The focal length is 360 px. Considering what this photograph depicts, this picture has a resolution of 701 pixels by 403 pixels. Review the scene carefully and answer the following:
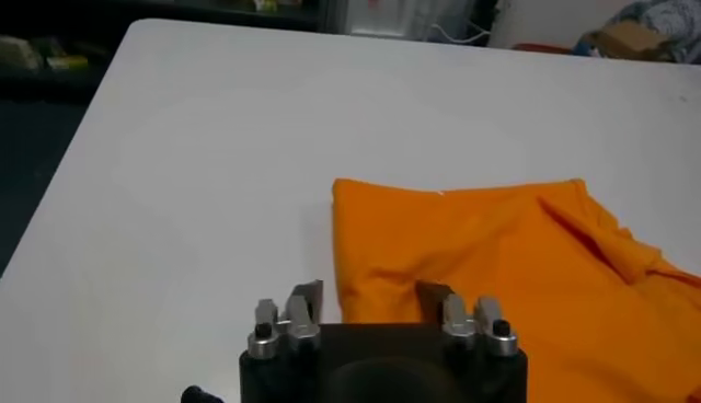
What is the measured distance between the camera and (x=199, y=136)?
0.328 meters

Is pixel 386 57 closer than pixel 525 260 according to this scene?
No

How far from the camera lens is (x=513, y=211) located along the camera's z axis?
0.971 feet

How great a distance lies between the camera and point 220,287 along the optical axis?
0.750 feet

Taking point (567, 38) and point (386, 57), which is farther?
point (567, 38)

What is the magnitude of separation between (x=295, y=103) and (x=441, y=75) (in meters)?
0.236

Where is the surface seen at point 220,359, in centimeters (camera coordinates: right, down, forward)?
(-7.4, 8.5, 19.8)

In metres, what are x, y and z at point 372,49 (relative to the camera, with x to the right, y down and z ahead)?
(0.028, -0.230, 0.532)

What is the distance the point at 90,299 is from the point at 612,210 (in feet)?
1.437

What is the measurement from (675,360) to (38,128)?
1.948 m

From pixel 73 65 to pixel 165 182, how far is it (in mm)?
1712

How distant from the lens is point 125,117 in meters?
0.329

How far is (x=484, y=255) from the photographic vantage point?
26.4cm

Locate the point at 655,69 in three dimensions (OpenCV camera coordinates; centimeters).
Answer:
(59.4, -26.6, 70.1)

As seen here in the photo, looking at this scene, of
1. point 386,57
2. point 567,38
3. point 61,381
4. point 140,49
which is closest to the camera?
point 61,381

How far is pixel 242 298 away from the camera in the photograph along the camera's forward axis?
225mm

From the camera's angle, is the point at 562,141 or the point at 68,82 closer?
the point at 562,141

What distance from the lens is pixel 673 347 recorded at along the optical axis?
0.776ft

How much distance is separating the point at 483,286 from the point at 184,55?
1.369 feet

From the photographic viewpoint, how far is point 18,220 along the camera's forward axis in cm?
114.4

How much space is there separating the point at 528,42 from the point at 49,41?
7.837ft

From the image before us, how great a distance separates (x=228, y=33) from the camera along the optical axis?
1.611 ft

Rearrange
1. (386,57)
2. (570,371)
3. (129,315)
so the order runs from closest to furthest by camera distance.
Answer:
(129,315) < (570,371) < (386,57)
